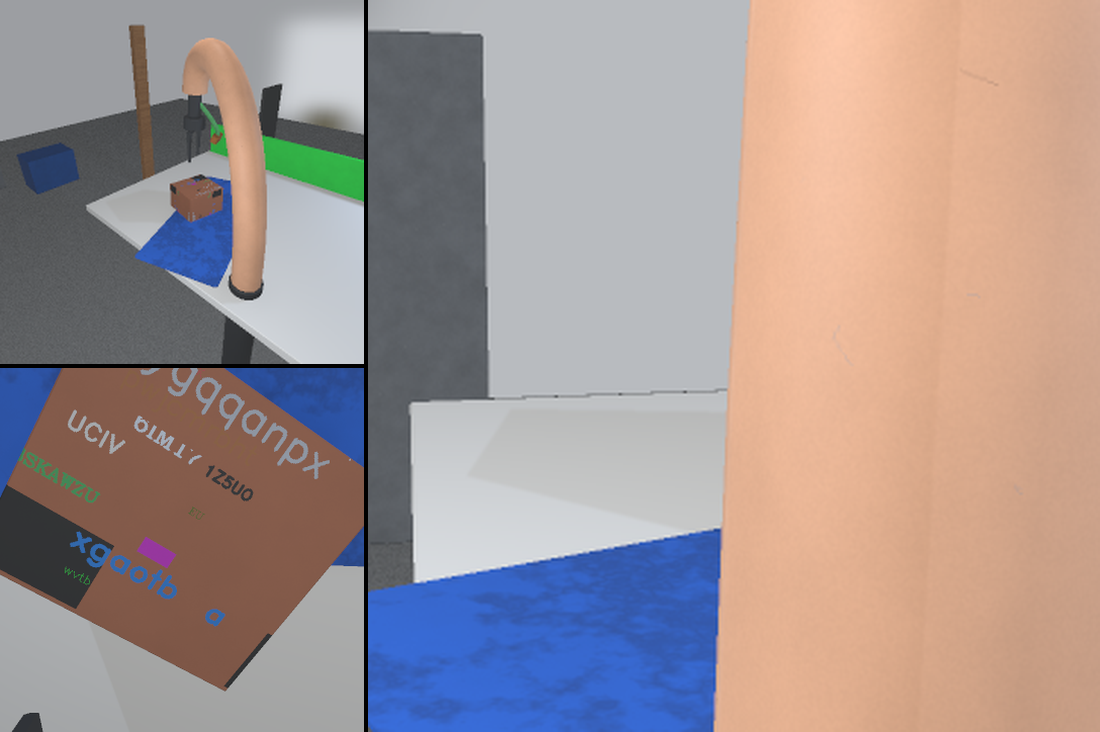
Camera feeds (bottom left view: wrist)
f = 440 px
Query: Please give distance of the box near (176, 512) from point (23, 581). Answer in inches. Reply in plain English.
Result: distance from the box near (176, 512) to point (23, 581) is roughly 3.2 inches
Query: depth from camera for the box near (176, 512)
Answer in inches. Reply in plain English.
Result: The box near (176, 512) sits 7.7 inches from the camera.
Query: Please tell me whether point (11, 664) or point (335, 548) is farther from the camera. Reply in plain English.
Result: For point (11, 664) versus point (335, 548), the deeper object is point (11, 664).
